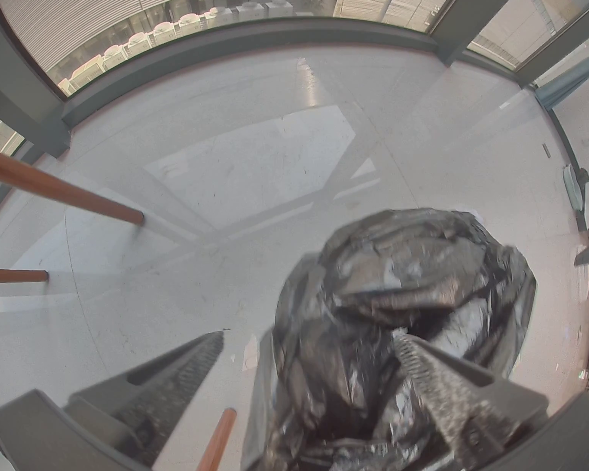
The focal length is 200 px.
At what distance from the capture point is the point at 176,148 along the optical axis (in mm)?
369

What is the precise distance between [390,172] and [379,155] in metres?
0.047

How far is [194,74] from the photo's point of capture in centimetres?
40.6

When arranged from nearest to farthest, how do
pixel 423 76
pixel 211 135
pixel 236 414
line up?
pixel 236 414 → pixel 211 135 → pixel 423 76

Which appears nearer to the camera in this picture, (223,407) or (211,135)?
(223,407)

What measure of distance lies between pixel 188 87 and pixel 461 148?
2.642 ft

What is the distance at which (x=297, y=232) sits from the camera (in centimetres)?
37.1

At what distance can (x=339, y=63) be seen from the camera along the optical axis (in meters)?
0.468

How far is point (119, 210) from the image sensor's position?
0.271 m

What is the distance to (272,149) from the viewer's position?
0.393 metres

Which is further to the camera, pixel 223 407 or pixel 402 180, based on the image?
pixel 402 180

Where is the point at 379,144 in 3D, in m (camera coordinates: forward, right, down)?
(0.430, 0.203, -0.219)

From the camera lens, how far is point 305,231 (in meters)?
0.374

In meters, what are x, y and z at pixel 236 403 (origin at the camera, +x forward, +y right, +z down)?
(0.304, -0.115, 0.324)

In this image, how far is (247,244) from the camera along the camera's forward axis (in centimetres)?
35.6

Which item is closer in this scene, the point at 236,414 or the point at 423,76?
the point at 236,414

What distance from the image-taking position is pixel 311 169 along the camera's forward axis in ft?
1.298

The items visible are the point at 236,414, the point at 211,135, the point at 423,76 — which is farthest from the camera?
the point at 423,76

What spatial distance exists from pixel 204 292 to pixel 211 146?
28.9cm

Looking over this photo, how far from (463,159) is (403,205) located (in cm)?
32.2

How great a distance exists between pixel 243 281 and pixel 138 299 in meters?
0.214

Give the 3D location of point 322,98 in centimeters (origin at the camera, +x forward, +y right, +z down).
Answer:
(43.3, 6.6, -33.9)

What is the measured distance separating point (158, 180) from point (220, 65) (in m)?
0.360
